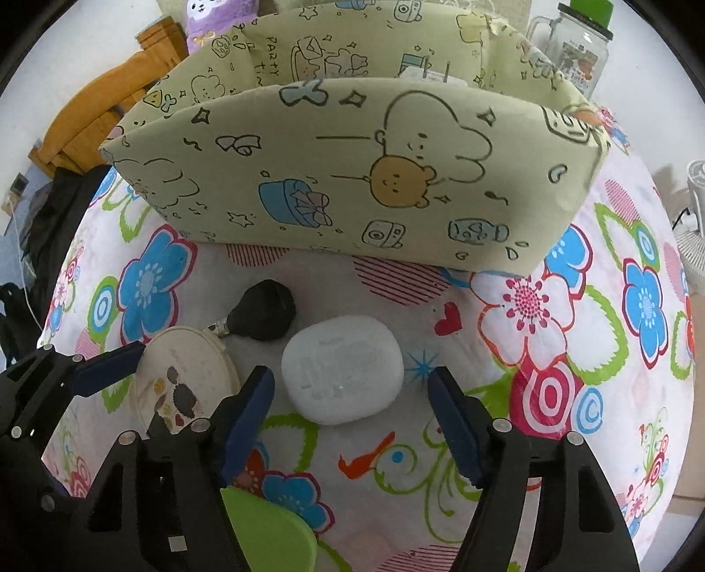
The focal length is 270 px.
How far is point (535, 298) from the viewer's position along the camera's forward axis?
0.125 m

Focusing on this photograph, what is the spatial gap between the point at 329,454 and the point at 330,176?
117mm

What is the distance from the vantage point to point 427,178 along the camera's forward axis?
71 millimetres

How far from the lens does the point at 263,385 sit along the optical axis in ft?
0.339

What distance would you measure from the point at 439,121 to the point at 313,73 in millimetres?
170

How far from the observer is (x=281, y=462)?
114 millimetres

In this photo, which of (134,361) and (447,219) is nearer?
(447,219)

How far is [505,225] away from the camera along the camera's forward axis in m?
0.081

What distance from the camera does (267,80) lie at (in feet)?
0.511

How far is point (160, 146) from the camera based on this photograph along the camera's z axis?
0.219 ft

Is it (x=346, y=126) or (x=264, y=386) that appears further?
(x=264, y=386)

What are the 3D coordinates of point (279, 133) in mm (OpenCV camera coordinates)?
(-19, -46, 62)

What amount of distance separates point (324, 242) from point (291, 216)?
0.024 meters

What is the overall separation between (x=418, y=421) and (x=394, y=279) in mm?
71

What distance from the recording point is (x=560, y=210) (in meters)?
0.064

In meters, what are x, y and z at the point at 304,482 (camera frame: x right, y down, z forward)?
(-0.022, 0.088, 0.110)

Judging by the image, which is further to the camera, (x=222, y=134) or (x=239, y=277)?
(x=239, y=277)
